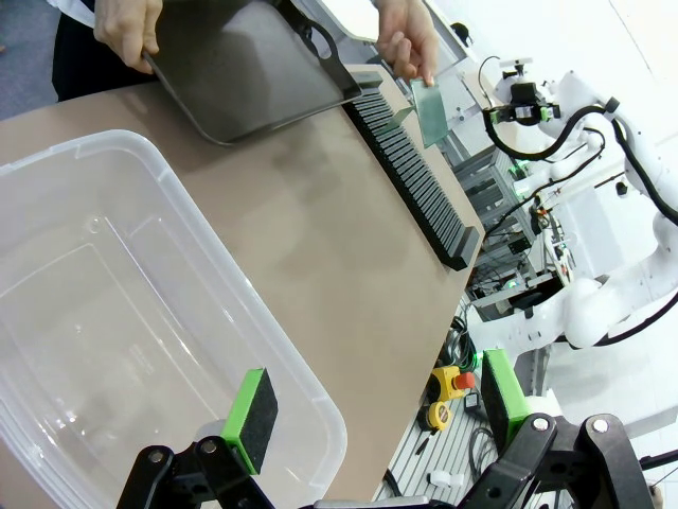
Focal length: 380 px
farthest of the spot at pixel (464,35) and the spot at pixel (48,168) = the spot at pixel (464,35)
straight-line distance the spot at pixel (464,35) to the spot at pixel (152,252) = 3.6m
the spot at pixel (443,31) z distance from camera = 3.1m
